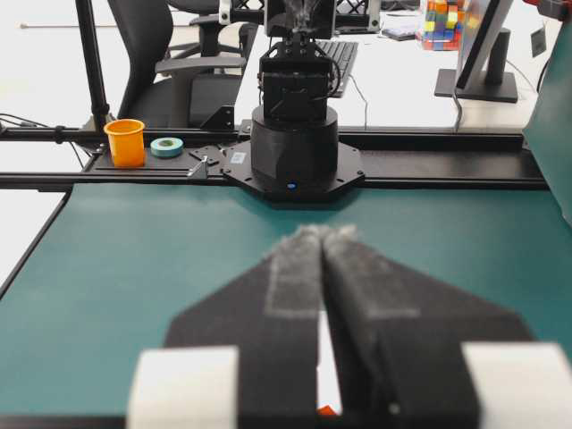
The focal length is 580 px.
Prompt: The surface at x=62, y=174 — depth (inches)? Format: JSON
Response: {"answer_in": 32.9}

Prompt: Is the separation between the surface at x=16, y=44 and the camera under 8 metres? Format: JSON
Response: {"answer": true}

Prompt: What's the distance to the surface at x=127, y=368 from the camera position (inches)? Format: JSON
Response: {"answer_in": 20.4}

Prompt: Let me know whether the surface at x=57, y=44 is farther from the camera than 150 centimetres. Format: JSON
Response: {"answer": true}

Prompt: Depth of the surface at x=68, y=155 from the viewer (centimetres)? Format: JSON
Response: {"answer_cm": 91.9}

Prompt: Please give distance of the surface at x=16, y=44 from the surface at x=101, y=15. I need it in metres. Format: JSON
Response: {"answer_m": 0.921}

